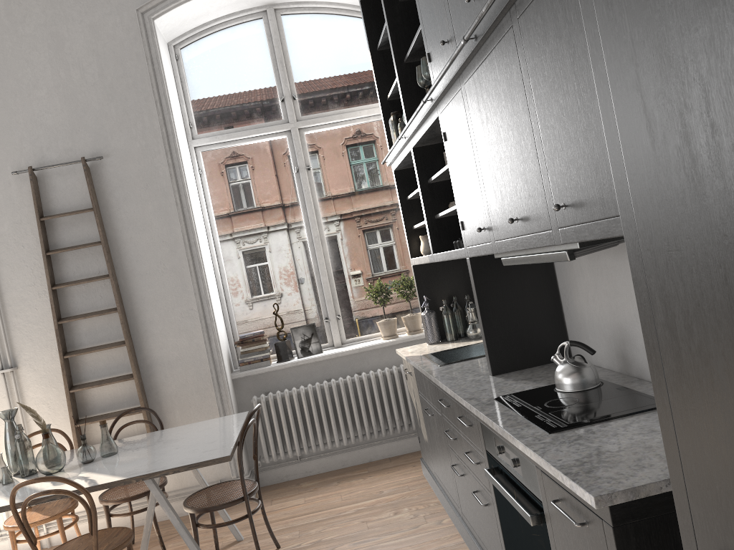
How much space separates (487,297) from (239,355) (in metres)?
2.68

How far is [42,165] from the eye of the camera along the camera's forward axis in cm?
474

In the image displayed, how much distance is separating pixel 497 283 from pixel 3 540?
4.16 metres

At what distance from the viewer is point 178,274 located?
4.84 meters

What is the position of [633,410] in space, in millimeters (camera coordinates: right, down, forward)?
(859, 420, 2050)

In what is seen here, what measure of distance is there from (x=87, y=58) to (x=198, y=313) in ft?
6.85

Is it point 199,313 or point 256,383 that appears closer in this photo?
point 199,313

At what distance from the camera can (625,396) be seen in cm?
223

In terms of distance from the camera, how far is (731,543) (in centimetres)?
102

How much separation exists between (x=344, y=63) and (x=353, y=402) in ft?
9.44

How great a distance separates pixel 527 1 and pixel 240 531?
12.3 feet

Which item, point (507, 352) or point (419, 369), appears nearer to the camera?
point (507, 352)

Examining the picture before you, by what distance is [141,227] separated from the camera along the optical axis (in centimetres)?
481

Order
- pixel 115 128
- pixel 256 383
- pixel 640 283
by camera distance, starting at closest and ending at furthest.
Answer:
pixel 640 283
pixel 115 128
pixel 256 383

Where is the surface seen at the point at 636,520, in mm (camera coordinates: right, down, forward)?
(631, 565, 1491)

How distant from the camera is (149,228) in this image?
4819mm

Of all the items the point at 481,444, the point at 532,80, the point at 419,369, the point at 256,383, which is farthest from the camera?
the point at 256,383

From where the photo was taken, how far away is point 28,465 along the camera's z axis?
3.66 meters

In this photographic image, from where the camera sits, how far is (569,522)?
1.77 m

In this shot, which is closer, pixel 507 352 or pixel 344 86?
pixel 507 352

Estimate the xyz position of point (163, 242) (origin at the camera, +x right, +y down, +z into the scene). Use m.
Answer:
(-1.55, -0.29, 4.83)

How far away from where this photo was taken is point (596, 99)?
5.13 feet

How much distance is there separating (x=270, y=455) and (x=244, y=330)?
1.05m
